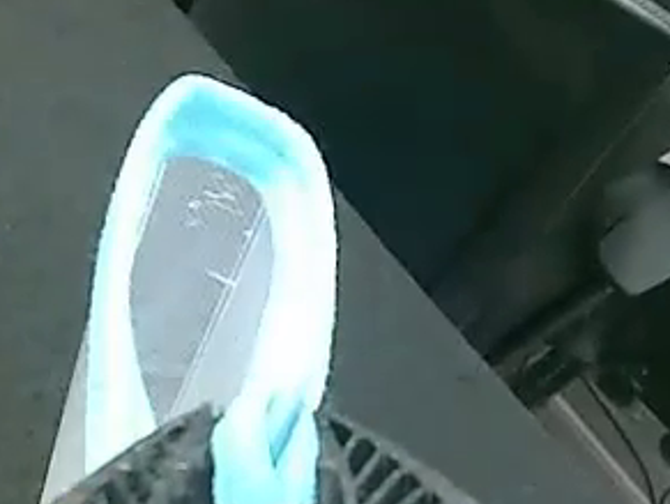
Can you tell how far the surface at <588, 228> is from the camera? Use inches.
The distance from the camera to the surface at <588, 228> is 36.3 in.
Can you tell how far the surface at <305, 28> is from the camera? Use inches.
The distance from the camera to the surface at <305, 28> is 29.6 in.
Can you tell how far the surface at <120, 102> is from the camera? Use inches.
The distance from the camera to the surface at <120, 102> is 19.7 in.
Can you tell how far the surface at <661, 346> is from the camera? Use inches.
The distance from the camera to the surface at <661, 346> is 67.0 in.
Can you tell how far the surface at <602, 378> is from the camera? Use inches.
The distance from the camera to the surface at <602, 378> is 69.5 in.
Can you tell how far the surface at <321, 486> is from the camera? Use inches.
The distance from the camera to the surface at <321, 486> is 4.9 in.
